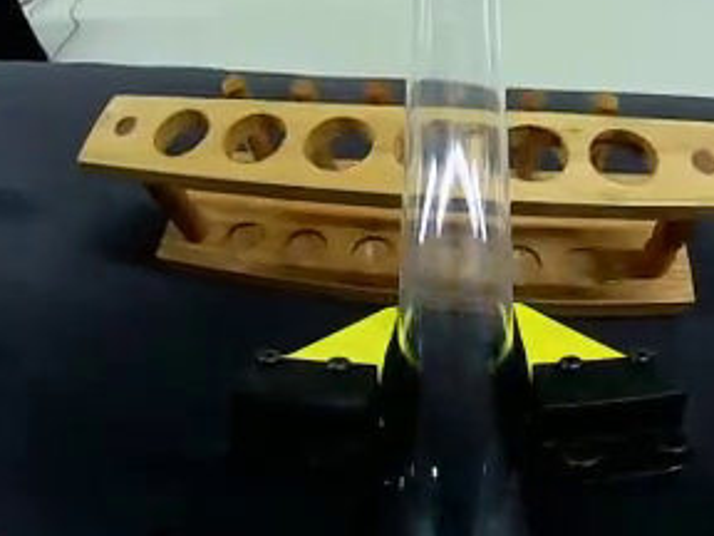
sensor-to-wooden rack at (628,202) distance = 5 inches
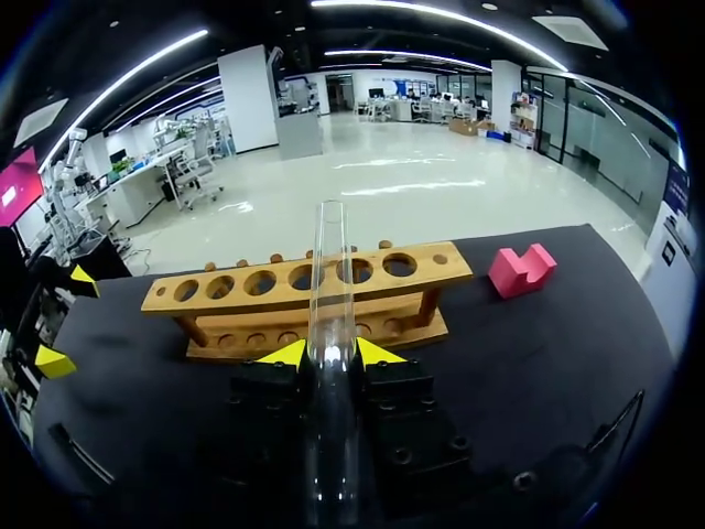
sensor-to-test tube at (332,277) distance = 4 inches
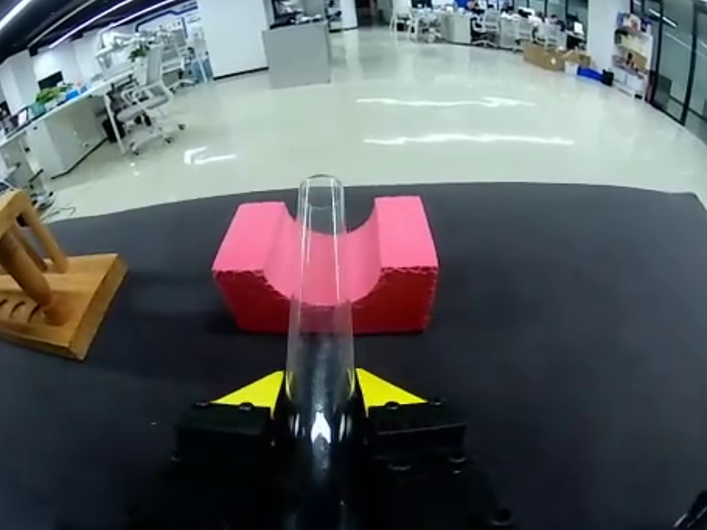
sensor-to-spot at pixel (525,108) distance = 103 inches
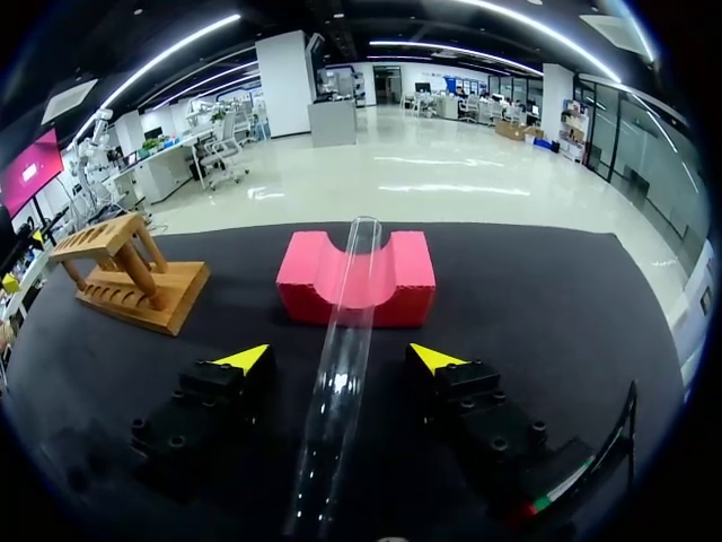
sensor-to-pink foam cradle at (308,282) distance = 5 inches
